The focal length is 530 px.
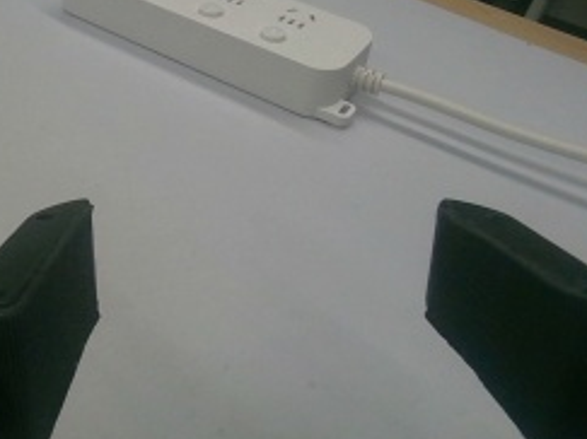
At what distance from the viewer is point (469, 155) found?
30.3 cm

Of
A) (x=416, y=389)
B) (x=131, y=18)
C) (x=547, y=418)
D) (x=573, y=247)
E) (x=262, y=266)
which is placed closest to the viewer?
(x=547, y=418)

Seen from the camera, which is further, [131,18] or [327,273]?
[131,18]

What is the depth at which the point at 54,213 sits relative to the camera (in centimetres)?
8.7

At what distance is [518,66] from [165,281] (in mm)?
304

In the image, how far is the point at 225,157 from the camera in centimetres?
25.9

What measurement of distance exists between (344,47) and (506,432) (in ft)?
0.66

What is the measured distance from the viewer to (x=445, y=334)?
0.334ft

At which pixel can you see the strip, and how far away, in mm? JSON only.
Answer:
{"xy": [213, 20], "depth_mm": 290}

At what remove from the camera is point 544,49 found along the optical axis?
1.359 ft

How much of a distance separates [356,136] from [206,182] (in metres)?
0.09

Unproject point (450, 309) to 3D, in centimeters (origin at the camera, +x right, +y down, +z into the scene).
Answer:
(2.7, 1.6, 10.0)

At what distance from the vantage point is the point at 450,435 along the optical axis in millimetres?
186

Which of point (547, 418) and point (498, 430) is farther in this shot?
point (498, 430)

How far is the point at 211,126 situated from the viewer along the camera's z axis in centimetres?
27.4

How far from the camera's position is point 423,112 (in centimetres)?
32.3

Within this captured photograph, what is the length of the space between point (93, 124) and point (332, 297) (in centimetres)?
14.8

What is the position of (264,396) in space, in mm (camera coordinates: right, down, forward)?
(-10, 59, 178)
